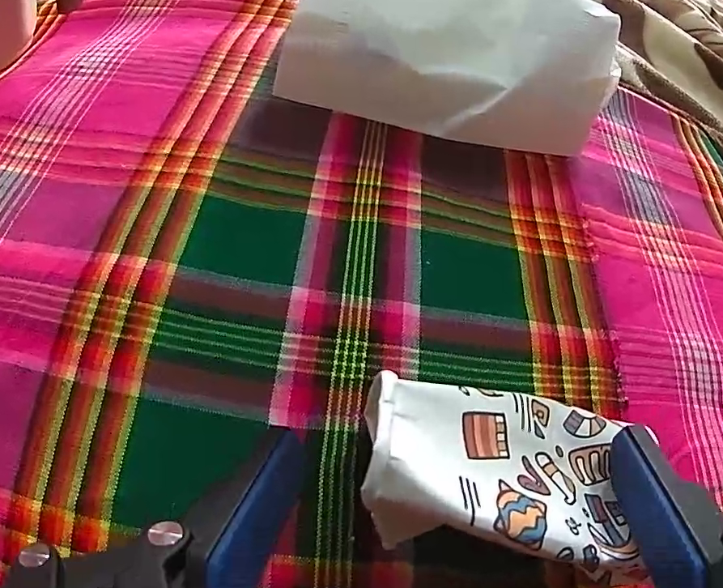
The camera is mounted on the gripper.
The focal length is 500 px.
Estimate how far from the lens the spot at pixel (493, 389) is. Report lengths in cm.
Roughly 13.9 cm.
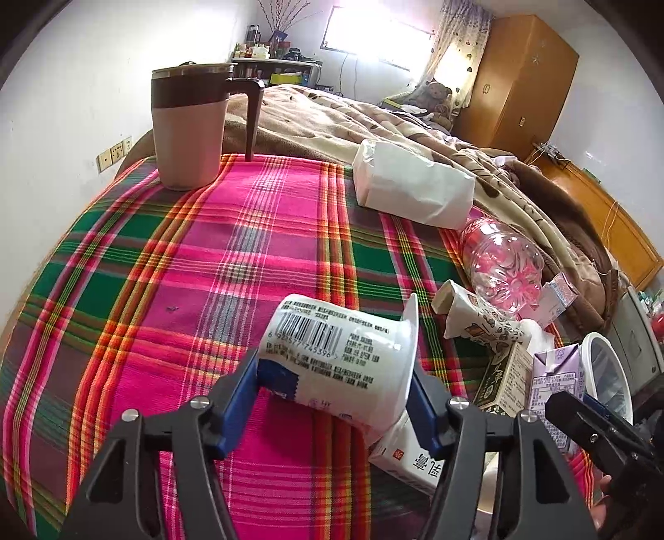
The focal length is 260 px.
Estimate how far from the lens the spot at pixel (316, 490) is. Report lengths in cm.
Roughly 9.5 cm.
